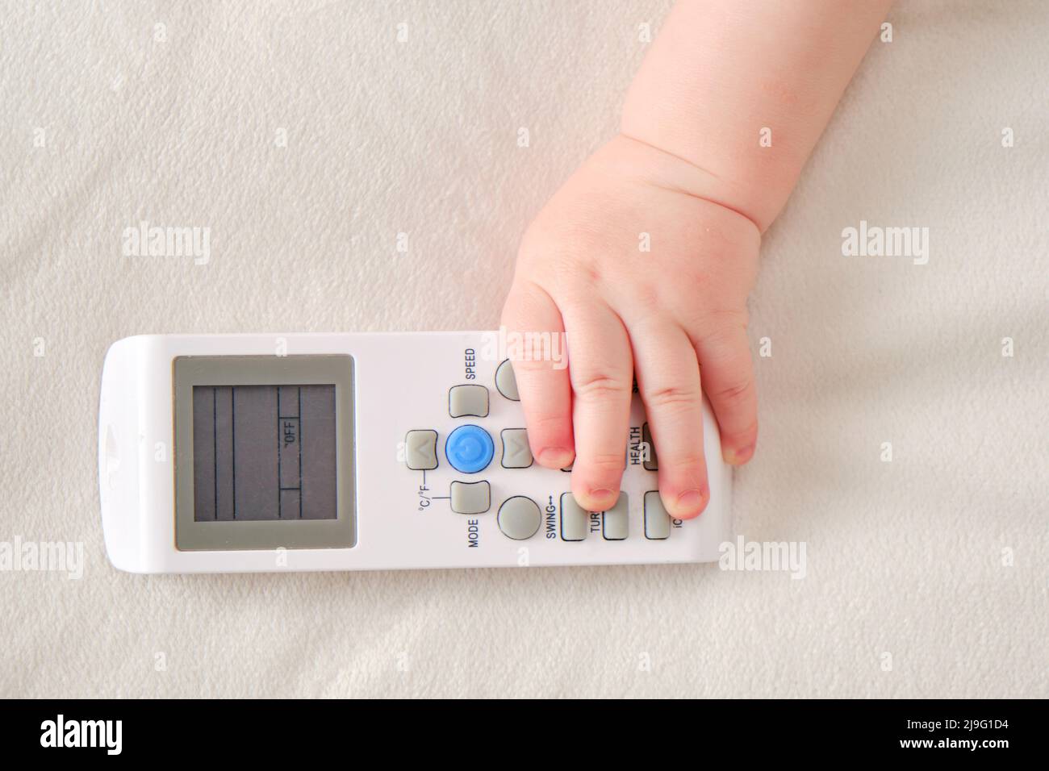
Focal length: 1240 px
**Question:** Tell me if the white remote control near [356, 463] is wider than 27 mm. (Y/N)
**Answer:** Y.

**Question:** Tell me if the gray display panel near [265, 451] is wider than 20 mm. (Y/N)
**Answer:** Y.

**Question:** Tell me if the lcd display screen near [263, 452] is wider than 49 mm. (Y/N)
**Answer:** N.

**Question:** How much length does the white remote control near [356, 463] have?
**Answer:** Around 130 mm.

